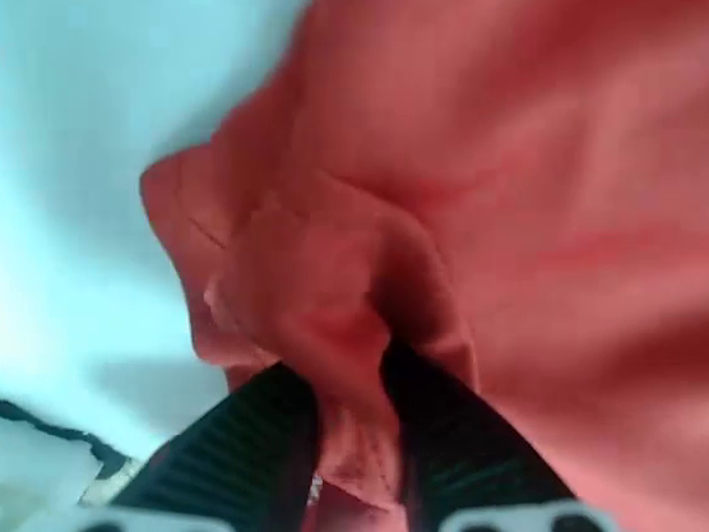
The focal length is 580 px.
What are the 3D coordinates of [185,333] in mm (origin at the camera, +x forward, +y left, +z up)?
(132, 38, -15)

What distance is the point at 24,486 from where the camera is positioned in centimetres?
14.6

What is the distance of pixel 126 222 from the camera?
0.116 metres

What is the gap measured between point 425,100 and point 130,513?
0.240ft

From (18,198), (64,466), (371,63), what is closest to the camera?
(371,63)

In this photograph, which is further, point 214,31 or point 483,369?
point 483,369

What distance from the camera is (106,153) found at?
0.108 meters

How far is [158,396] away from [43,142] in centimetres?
6.7

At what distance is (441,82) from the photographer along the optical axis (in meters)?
0.091

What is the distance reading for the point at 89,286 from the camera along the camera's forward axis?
0.420ft

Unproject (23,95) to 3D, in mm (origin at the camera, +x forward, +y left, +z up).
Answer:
(103, 58, 30)

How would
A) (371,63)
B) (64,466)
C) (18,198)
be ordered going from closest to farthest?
(371,63)
(18,198)
(64,466)

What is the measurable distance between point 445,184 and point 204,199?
0.044 metres

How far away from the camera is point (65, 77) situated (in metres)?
0.099

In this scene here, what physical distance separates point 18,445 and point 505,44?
5.74 inches

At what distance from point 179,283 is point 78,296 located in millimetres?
25

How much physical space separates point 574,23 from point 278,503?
86 millimetres

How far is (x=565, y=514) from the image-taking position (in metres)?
0.078

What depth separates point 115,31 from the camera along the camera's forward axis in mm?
93

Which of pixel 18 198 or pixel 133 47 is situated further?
pixel 18 198

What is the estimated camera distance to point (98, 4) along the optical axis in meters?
0.091

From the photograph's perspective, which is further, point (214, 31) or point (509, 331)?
point (509, 331)

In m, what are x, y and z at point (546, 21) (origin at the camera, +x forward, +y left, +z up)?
(0.087, -0.029, 0.037)
